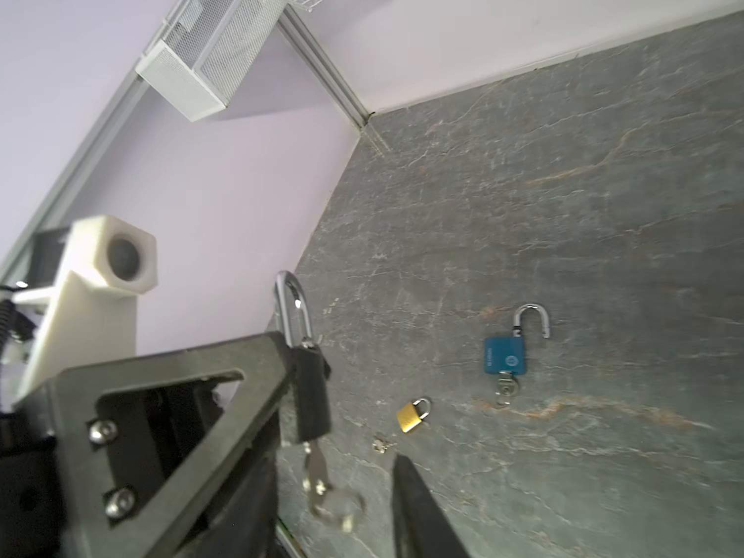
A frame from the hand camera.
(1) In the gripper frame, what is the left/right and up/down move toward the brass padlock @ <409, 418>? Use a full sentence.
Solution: To line the gripper up with the brass padlock @ <409, 418> in its own frame, it should move 0.090 metres right and 0.214 metres down.
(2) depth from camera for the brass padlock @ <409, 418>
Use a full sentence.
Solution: In this image, the depth of the brass padlock @ <409, 418> is roughly 0.384 metres.
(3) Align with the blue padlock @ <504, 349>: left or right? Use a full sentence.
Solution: Relative to the gripper, the blue padlock @ <504, 349> is on the right.
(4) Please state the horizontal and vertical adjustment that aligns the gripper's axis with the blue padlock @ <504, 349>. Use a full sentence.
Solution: Aligning the claw with the blue padlock @ <504, 349> in the tool frame takes 0.180 metres right and 0.123 metres down.
